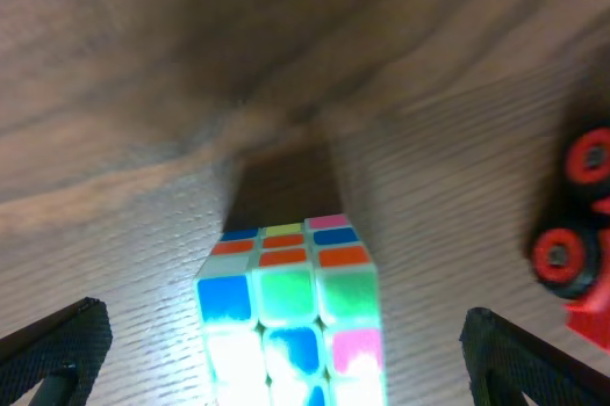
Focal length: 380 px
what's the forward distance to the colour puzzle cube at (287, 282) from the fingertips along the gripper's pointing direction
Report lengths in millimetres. 21 millimetres from the fingertips.
